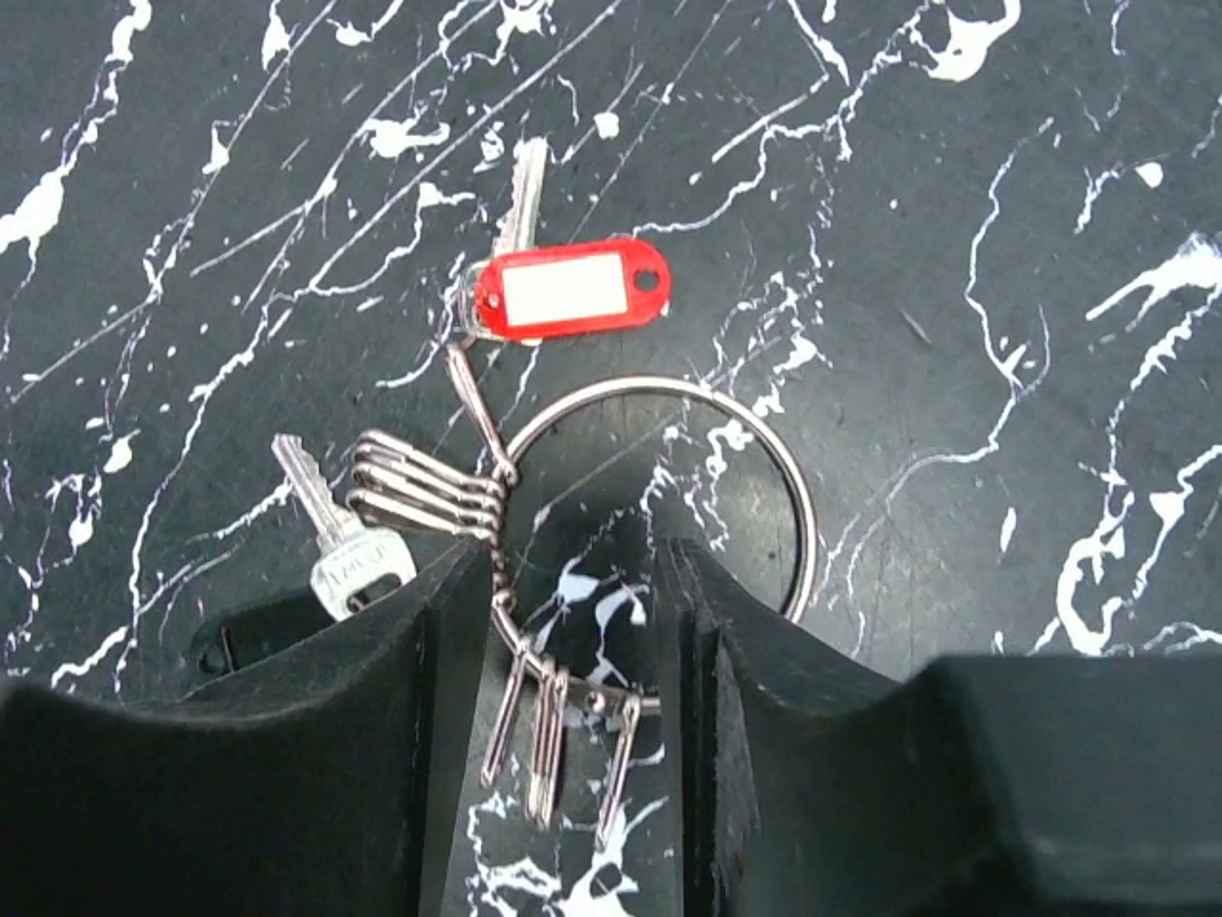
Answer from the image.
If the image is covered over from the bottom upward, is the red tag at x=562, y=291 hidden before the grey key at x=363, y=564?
No
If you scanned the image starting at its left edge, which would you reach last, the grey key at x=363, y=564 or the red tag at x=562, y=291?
The red tag
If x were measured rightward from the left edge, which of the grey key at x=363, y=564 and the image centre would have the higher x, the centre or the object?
The centre
